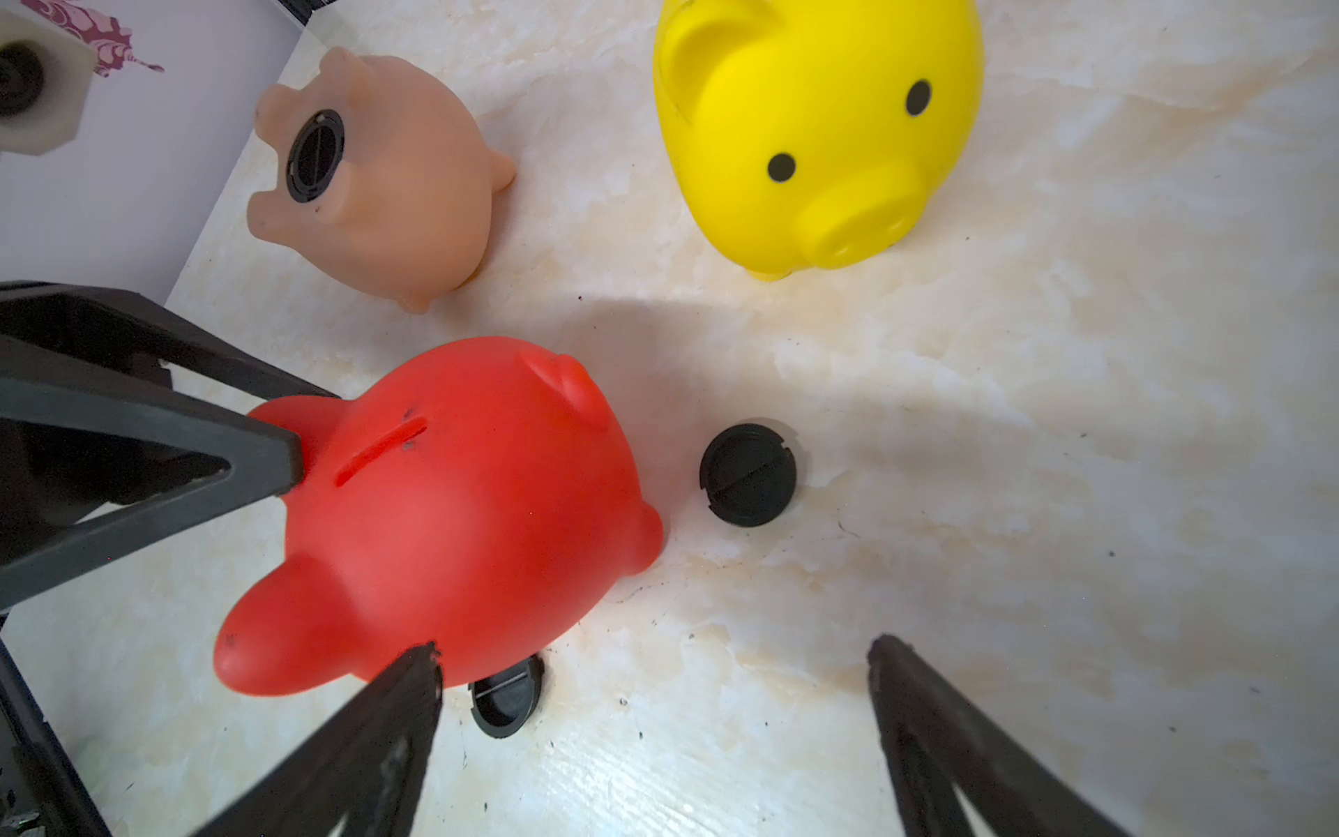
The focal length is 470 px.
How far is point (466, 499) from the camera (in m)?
0.12
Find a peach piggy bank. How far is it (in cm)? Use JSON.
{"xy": [376, 175], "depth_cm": 21.7}
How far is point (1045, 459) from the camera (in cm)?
15.1
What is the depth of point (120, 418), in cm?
11.8
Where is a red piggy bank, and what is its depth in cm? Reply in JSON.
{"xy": [463, 508], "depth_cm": 12.2}
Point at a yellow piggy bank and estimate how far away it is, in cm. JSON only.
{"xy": [819, 123], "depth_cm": 12.8}
